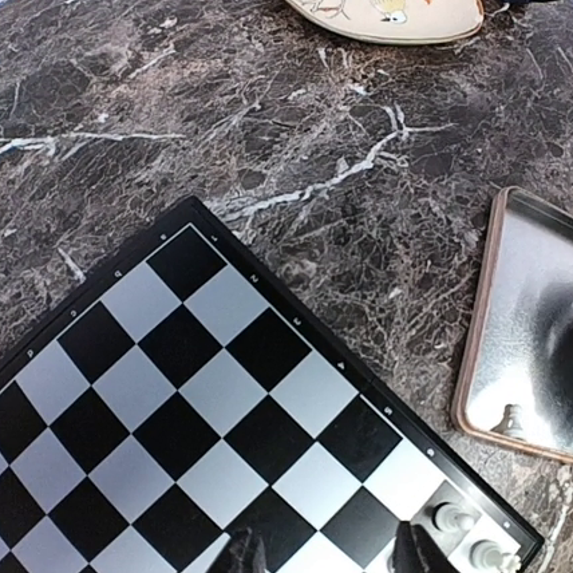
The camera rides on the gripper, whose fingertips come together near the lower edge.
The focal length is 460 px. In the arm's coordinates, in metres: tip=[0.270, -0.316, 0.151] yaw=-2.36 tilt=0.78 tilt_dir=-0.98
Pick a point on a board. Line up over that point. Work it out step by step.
Board: pixel (180, 410)
Where the gripper would land: (281, 502)
Gap right in the image ~ -0.050 m
Gap up in the image ~ 0.044 m
Image right, in the arm's axes = (cos(yaw), sin(yaw)) = (cos(-2.36), sin(-2.36)) = (-0.710, -0.704)
Image up, in the arm's axes = (-sin(yaw), cos(yaw)) = (0.704, -0.710)
Move = gap right * image right + gap up * image up = -0.050 * (-0.710, -0.704) + 0.044 * (0.704, -0.710) = (0.066, 0.004) m
Goal = tip + move = (0.270, -0.316) + (0.066, 0.004) = (0.336, -0.312) m
Length of the move = sqrt(0.066**2 + 0.004**2) = 0.066 m
Lined up before moving (within 0.02 m)? 0.066 >= 0.02, so no
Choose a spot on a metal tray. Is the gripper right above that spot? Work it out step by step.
Metal tray: pixel (564, 342)
Where the gripper would land: (281, 502)
Gap right in the image ~ 0.184 m
Gap up in the image ~ 0.086 m
Image right, in the arm's axes = (cos(yaw), sin(yaw)) = (cos(-2.36), sin(-2.36)) = (-0.710, -0.704)
Image up, in the arm's axes = (-sin(yaw), cos(yaw)) = (0.704, -0.710)
Move = gap right * image right + gap up * image up = 0.184 * (-0.710, -0.704) + 0.086 * (0.704, -0.710) = (-0.070, -0.191) m
Goal = tip + move = (0.270, -0.316) + (-0.070, -0.191) = (0.200, -0.507) m
Length of the move = sqrt((-0.070)**2 + (-0.191)**2) = 0.203 m
Lined up (within 0.02 m)? 0.203 >= 0.02, so no
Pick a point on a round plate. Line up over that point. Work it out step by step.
Round plate: pixel (408, 14)
Where the gripper would land: (281, 502)
Gap right in the image ~ 0.100 m
Gap up in the image ~ 0.371 m
Image right, in the arm's axes = (cos(yaw), sin(yaw)) = (cos(-2.36), sin(-2.36)) = (-0.710, -0.704)
Image up, in the arm's axes = (-sin(yaw), cos(yaw)) = (0.704, -0.710)
Move = gap right * image right + gap up * image up = 0.100 * (-0.710, -0.704) + 0.371 * (0.704, -0.710) = (0.190, -0.334) m
Goal = tip + move = (0.270, -0.316) + (0.190, -0.334) = (0.460, -0.650) m
Length of the move = sqrt(0.190**2 + (-0.334)**2) = 0.384 m
Lined up before moving (within 0.02 m)? 0.384 >= 0.02, so no
